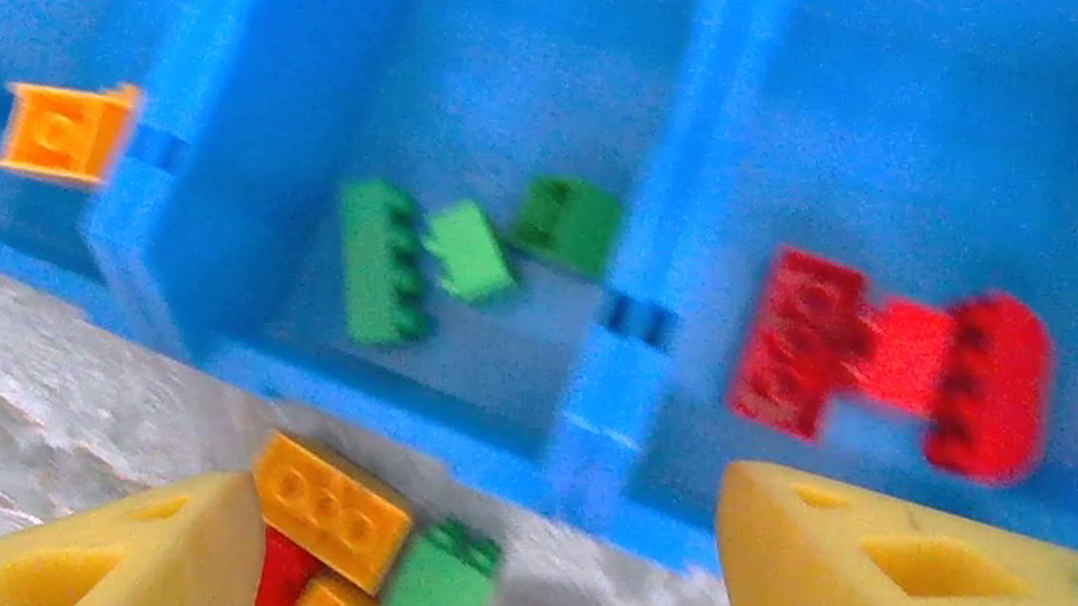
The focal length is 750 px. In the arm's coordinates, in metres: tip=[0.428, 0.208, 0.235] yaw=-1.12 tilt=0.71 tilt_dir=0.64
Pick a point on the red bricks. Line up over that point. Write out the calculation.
Red bricks: at (891, 364)
Where the gripper would land: (556, 455)
Gap right in the picture ~ 0.101 m
Gap up in the picture ~ 0.025 m
Picture right, in the arm's axes = (cos(yaw), sin(yaw)) = (cos(-1.12), sin(-1.12)) = (0.436, -0.900)
Picture up, in the arm's axes = (-sin(yaw), cos(yaw)) = (0.900, 0.436)
Move = gap right * picture right + gap up * picture up = 0.101 * (0.436, -0.900) + 0.025 * (0.900, 0.436) = (0.067, -0.080) m
Goal = tip + move = (0.428, 0.208) + (0.067, -0.080) = (0.495, 0.128) m
Distance to move = sqrt(0.067**2 + (-0.080)**2) = 0.104 m
Lined up already (within 0.02 m)? 0.104 >= 0.02, so no
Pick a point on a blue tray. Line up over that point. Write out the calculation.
Blue tray: at (710, 48)
Where the gripper would land: (556, 455)
Gap right in the picture ~ 0.048 m
Gap up in the picture ~ 0.108 m
Picture right, in the arm's axes = (cos(yaw), sin(yaw)) = (cos(-1.12), sin(-1.12)) = (0.436, -0.900)
Picture up, in the arm's axes = (-sin(yaw), cos(yaw)) = (0.900, 0.436)
Move = gap right * picture right + gap up * picture up = 0.048 * (0.436, -0.900) + 0.108 * (0.900, 0.436) = (0.118, 0.004) m
Goal = tip + move = (0.428, 0.208) + (0.118, 0.004) = (0.546, 0.212) m
Distance to move = sqrt(0.118**2 + 0.004**2) = 0.118 m
Lined up already (within 0.02 m)? 0.118 >= 0.02, so no
